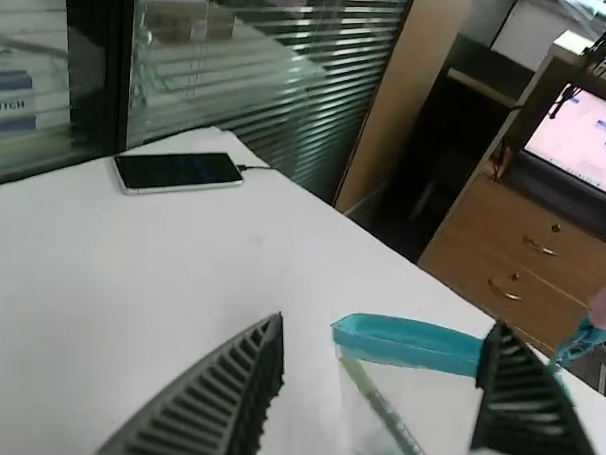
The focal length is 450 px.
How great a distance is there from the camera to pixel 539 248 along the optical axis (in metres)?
1.244

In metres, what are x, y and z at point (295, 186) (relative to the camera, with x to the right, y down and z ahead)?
(-0.012, -0.065, 0.720)

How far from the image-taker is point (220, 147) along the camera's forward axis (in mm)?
737

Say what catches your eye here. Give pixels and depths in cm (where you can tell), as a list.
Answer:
- phone [177,171]: 64.6 cm
- pen [381,416]

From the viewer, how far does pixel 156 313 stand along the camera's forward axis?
1.503 feet

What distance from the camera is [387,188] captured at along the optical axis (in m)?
1.796

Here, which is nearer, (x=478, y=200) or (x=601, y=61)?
(x=601, y=61)

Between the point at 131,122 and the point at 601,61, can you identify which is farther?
the point at 601,61

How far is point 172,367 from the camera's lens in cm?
41.7

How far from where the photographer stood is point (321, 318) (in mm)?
517

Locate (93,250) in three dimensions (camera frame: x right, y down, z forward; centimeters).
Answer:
(-23.0, 2.5, 49.9)

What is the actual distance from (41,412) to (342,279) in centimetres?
34.9

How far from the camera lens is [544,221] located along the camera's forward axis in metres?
1.211

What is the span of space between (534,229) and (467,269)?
231 mm

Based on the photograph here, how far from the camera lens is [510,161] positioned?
1320mm

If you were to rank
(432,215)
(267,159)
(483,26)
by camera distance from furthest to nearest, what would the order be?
(432,215)
(483,26)
(267,159)

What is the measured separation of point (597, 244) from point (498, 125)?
0.619 m

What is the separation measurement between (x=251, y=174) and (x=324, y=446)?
42.6 centimetres
